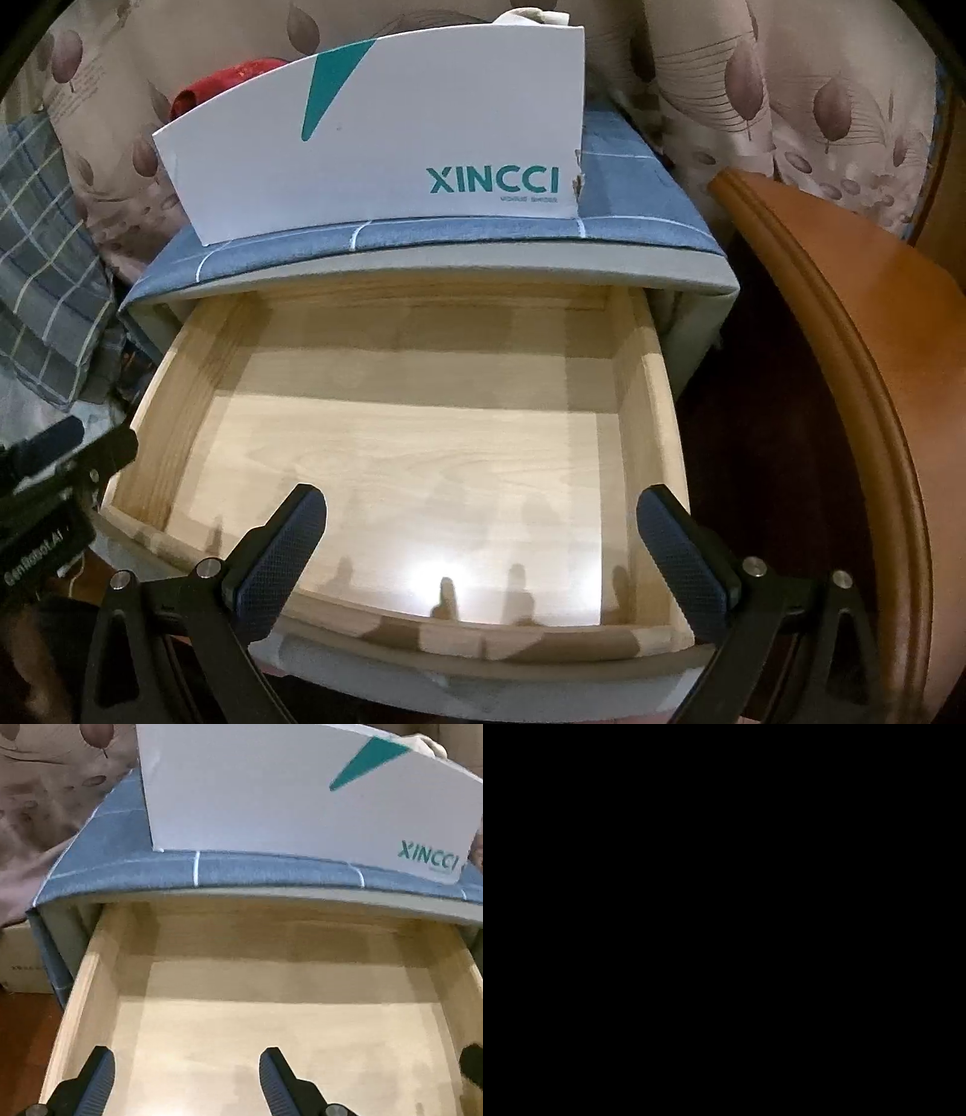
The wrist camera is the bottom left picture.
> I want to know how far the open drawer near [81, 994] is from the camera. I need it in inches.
8.4 in
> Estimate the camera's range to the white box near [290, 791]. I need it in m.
0.212 m
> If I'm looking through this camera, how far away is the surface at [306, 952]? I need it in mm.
365 mm
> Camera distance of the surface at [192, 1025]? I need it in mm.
282 mm
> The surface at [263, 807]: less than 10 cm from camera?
No
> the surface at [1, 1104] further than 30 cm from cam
Yes
